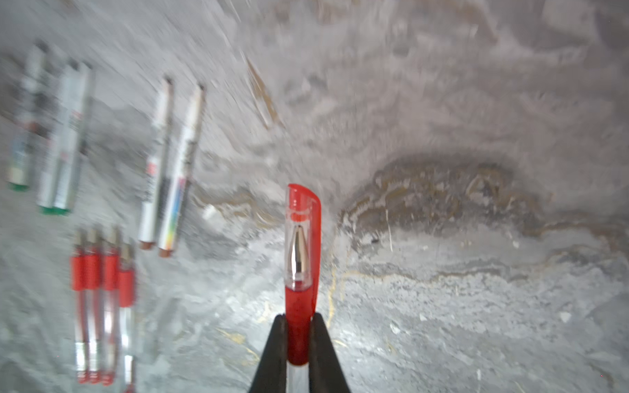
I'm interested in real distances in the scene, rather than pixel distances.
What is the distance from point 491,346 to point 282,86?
217mm

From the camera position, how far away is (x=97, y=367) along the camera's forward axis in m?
0.213

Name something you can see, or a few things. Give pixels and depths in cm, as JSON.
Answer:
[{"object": "red pen", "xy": [298, 336], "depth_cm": 7.7}]

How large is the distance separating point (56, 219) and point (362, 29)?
1.067ft

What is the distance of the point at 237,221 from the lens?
0.600 feet

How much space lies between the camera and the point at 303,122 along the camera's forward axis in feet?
0.565

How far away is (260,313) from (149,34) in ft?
0.793

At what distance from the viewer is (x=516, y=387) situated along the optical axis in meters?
0.155

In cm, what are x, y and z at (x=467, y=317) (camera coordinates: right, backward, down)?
(9.9, -15.8, 7.4)

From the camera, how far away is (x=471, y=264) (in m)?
0.157

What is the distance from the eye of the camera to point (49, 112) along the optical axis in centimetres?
21.3

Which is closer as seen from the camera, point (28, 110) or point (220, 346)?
point (220, 346)

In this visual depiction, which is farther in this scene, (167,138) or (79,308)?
(79,308)

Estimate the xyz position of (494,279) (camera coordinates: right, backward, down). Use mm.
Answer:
(113, -155, 49)

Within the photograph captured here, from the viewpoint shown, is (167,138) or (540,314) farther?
(167,138)

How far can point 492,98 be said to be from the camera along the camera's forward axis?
0.152 m

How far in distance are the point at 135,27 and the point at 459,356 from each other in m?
0.351

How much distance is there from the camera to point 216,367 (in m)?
0.190
